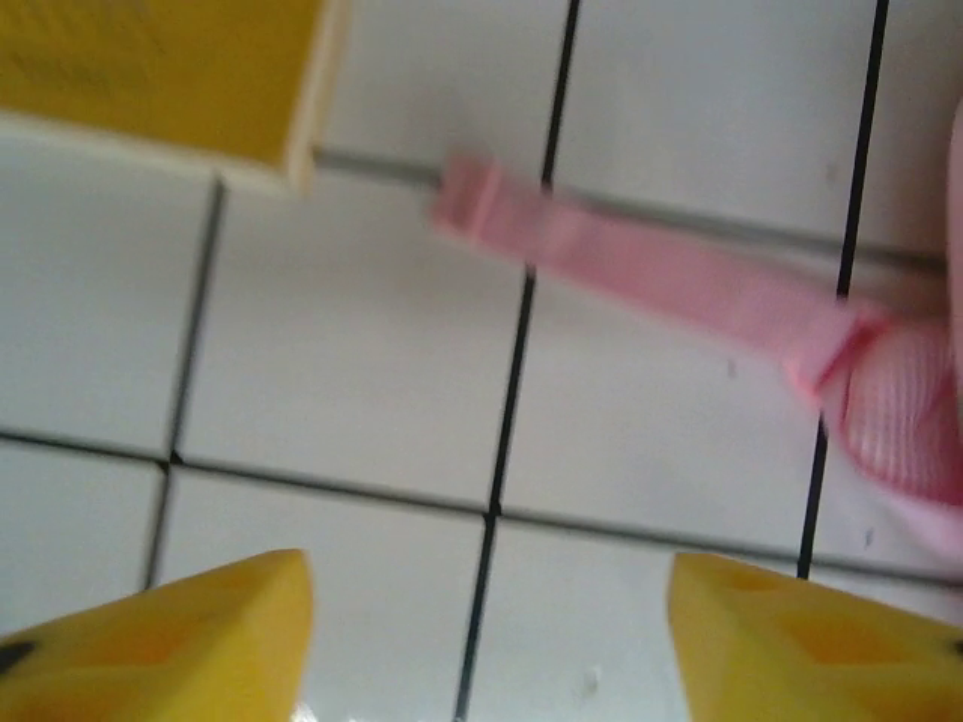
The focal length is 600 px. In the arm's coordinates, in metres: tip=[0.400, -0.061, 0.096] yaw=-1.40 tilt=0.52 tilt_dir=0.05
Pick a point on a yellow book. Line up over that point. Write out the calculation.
Yellow book: pixel (166, 75)
Where the gripper would land: (465, 492)
Gap right in the image ≈ -0.086 m
Gap up in the image ≈ 0.120 m
Image right, in the arm's axes = (cos(yaw), sin(yaw)) = (cos(-1.40), sin(-1.40)) = (0.170, -0.985)
Image up, in the arm's axes = (-sin(yaw), cos(yaw)) = (0.985, 0.170)
Move = gap right × image right + gap up × image up = -0.086 × (0.170, -0.985) + 0.120 × (0.985, 0.170) = (0.104, 0.105) m
Goal = tip + move = (0.400, -0.061) + (0.104, 0.105) = (0.504, 0.044) m
Distance to move = √(0.104² + 0.105²) = 0.148 m
Lined up already (within 0.02 m)? 0.148 ≥ 0.02, so no
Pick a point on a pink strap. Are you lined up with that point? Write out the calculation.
Pink strap: pixel (647, 279)
Where the gripper would land: (465, 492)
Gap right in the image ≈ 0.056 m
Gap up in the image ≈ 0.065 m
Image right, in the arm's axes = (cos(yaw), sin(yaw)) = (cos(-1.40), sin(-1.40)) = (0.170, -0.985)
Image up, in the arm's axes = (-sin(yaw), cos(yaw)) = (0.985, 0.170)
Move = gap right × image right + gap up × image up = 0.056 × (0.170, -0.985) + 0.065 × (0.985, 0.170) = (0.074, -0.044) m
Goal = tip + move = (0.400, -0.061) + (0.074, -0.044) = (0.474, -0.105) m
Distance to move = √(0.074² + (-0.044)²) = 0.086 m
Lined up (within 0.02 m)? 0.086 ≥ 0.02, so no
